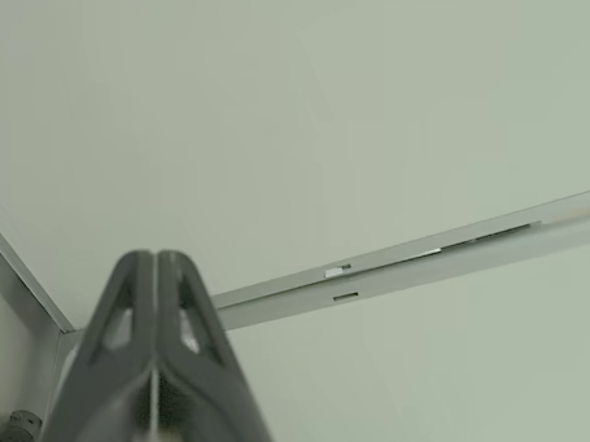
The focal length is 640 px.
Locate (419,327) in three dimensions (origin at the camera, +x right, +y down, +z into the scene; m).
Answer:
(0.177, 0.157, 1.001)

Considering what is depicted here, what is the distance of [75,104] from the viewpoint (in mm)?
693

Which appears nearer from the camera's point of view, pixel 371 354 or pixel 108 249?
pixel 108 249

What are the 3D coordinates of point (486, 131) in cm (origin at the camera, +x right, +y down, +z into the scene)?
(21.2, -10.1, 80.1)

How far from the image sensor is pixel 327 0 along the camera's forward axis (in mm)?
670

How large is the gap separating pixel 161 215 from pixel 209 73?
20.6cm

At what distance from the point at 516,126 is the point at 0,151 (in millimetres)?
599

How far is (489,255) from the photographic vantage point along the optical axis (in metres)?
0.927

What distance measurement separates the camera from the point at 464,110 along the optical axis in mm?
778

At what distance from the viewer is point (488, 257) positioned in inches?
36.52

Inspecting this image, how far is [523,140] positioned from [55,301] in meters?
0.639

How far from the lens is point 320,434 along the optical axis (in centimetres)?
115.6

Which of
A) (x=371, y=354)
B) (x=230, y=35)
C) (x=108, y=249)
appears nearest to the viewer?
(x=230, y=35)

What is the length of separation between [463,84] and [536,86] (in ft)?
0.255

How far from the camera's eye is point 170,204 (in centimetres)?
80.1

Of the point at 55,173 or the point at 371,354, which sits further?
the point at 371,354

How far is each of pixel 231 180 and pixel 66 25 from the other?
0.889 ft

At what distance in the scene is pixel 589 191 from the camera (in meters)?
0.876

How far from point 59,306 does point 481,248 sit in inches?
23.15

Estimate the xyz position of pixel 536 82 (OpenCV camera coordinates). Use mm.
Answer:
(253, -149, 767)

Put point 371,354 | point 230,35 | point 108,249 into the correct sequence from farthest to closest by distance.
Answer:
1. point 371,354
2. point 108,249
3. point 230,35

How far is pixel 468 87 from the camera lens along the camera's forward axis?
2.490ft

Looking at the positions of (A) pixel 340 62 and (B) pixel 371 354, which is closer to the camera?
(A) pixel 340 62
